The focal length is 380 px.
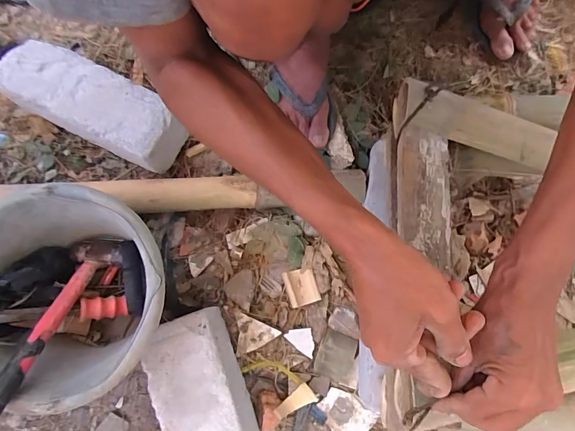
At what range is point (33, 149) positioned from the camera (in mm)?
644

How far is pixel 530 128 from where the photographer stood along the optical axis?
435 millimetres

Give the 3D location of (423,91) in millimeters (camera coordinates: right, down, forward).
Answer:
(163, -148, 451)

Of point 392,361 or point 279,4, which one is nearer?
point 279,4

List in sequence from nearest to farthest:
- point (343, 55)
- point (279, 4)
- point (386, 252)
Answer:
point (279, 4) → point (386, 252) → point (343, 55)

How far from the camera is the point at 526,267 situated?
12.32 inches

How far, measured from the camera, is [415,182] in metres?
0.448

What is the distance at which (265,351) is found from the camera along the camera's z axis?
1.970 ft

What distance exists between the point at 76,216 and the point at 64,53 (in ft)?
0.842

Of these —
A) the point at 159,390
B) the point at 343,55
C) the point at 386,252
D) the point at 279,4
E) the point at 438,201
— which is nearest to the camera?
the point at 279,4

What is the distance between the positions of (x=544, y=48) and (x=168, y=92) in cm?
68.5

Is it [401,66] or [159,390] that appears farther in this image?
[401,66]

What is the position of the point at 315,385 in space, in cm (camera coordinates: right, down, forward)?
(4.4, 26.2, 58.5)

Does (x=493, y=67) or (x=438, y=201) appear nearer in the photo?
(x=438, y=201)

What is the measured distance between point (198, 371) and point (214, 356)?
0.089 ft

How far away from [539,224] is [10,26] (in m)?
0.893

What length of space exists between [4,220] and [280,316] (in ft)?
1.296

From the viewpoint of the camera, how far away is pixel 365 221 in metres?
0.298

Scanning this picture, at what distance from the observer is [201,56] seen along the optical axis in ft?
1.135

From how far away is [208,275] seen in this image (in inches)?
24.66

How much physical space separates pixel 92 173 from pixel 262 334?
1.284 feet

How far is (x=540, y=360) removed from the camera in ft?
0.955

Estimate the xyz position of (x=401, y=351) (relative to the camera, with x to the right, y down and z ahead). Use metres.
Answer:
(0.087, 0.103, 0.287)
